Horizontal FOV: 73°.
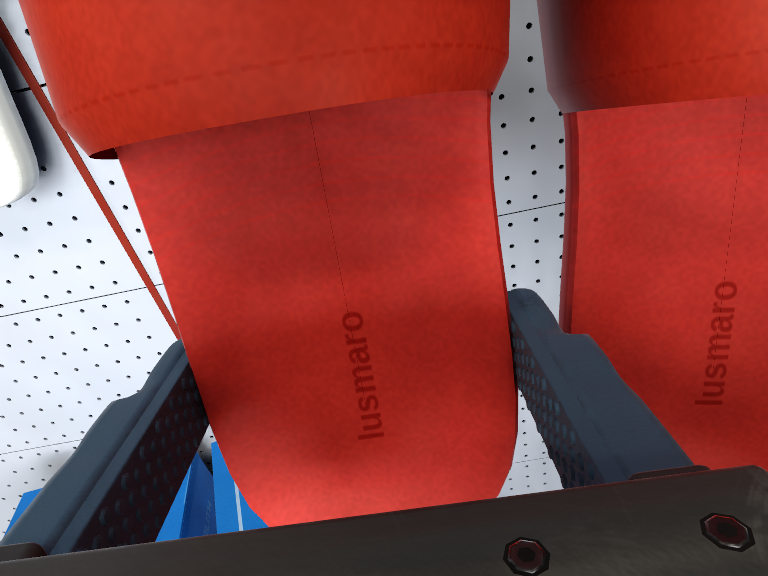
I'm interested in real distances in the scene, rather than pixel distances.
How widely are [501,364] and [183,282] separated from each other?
0.082 meters

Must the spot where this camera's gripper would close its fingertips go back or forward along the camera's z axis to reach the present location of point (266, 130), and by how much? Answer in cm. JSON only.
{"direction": "back", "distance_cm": 3.0}

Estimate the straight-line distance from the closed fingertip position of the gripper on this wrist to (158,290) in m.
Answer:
0.442

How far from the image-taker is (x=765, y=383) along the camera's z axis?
14.6cm

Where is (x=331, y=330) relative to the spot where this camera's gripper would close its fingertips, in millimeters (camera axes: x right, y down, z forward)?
(-6, -5, -17)

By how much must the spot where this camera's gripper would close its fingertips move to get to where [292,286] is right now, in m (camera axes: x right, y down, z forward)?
(-0.015, -0.016, -0.020)

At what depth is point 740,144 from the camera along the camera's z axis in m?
0.129

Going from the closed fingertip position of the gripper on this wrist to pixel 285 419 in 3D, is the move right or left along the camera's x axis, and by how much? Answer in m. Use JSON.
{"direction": "left", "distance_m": 0.019}

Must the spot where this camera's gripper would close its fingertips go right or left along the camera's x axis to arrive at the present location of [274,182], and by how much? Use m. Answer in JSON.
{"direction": "left", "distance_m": 0.018}

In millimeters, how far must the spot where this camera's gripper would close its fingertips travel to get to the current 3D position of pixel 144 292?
450

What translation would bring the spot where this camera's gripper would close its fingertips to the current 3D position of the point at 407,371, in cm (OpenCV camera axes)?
(1.4, 0.6, -1.3)

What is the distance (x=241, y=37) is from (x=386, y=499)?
0.408ft

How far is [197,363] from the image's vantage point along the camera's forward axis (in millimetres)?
133

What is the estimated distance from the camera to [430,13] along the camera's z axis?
0.254ft

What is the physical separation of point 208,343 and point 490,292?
73 millimetres

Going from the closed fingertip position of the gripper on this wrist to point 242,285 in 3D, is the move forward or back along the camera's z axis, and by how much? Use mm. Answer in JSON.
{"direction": "back", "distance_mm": 20}

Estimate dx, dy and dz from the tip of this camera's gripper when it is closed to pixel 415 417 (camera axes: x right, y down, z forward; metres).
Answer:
(0.017, 0.019, -0.010)

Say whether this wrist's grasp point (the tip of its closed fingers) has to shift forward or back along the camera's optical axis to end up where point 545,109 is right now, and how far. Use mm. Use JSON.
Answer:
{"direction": "forward", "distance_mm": 293}

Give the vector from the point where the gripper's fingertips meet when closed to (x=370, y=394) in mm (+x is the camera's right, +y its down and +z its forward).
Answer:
(4, 13, -11)

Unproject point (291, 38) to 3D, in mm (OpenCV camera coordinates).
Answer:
(-13, -35, 72)
